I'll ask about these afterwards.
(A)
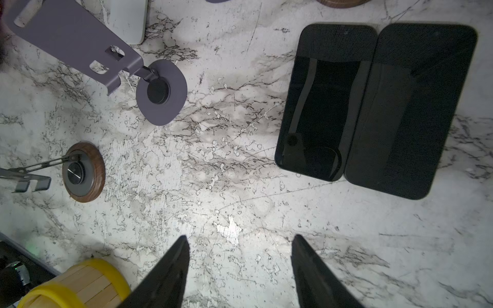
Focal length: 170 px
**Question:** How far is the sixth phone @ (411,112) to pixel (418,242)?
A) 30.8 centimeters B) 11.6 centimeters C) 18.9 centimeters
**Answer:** B) 11.6 centimeters

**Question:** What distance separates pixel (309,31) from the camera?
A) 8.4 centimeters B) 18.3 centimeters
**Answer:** B) 18.3 centimeters

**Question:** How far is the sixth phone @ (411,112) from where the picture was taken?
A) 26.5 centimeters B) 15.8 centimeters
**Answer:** B) 15.8 centimeters

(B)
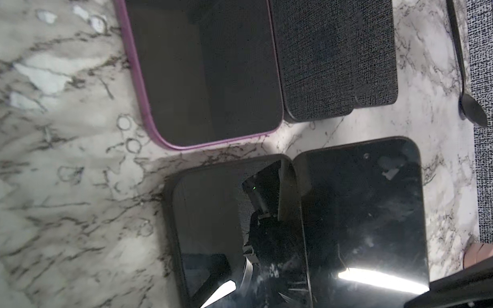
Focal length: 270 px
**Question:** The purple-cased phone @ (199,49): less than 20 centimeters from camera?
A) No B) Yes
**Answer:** B) Yes

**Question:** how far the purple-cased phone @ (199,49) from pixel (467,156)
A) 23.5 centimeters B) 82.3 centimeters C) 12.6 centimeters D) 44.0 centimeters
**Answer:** D) 44.0 centimeters

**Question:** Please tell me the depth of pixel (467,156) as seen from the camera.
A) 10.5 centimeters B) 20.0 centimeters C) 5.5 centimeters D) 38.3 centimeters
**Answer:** D) 38.3 centimeters

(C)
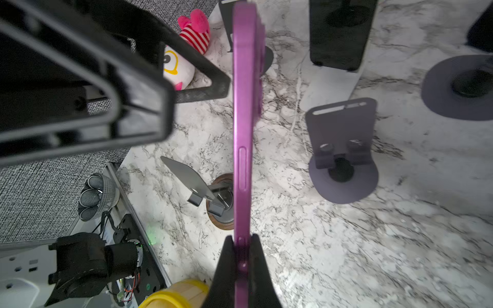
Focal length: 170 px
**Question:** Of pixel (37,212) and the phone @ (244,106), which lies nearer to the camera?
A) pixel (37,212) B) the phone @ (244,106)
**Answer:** B) the phone @ (244,106)

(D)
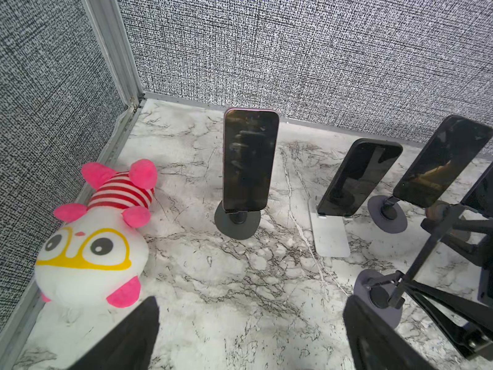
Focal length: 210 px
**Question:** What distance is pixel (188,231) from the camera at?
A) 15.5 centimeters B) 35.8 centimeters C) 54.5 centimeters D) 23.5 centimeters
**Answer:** B) 35.8 centimeters

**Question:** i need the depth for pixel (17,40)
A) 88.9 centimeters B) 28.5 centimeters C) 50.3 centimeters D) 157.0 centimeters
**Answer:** B) 28.5 centimeters

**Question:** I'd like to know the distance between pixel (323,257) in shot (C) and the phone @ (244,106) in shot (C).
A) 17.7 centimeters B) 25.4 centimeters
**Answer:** B) 25.4 centimeters

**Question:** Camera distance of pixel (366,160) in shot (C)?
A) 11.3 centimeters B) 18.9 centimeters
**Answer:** B) 18.9 centimeters

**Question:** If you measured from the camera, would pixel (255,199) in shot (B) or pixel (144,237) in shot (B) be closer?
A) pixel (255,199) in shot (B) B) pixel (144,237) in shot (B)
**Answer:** B) pixel (144,237) in shot (B)

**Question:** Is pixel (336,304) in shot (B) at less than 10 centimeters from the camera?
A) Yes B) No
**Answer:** B) No

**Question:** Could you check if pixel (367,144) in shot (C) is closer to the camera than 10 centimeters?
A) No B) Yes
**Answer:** A) No

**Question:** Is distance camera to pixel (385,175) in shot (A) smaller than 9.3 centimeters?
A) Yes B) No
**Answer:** B) No

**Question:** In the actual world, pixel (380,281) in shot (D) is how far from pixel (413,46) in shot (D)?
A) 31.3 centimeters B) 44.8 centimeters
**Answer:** B) 44.8 centimeters

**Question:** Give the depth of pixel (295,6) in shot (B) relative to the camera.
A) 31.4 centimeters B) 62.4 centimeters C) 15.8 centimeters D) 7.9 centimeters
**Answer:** C) 15.8 centimeters

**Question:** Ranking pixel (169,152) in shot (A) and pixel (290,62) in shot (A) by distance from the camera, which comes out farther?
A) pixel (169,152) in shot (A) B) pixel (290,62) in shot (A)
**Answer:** A) pixel (169,152) in shot (A)

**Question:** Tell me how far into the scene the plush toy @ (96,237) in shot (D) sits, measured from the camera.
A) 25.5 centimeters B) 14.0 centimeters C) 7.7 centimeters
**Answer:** A) 25.5 centimeters

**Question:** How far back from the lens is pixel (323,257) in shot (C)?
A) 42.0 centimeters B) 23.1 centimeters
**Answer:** B) 23.1 centimeters

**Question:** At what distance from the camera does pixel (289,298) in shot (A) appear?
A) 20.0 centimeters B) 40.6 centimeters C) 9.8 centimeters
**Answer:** A) 20.0 centimeters

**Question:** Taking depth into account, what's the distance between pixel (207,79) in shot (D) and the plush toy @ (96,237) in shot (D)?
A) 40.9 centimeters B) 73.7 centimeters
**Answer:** A) 40.9 centimeters

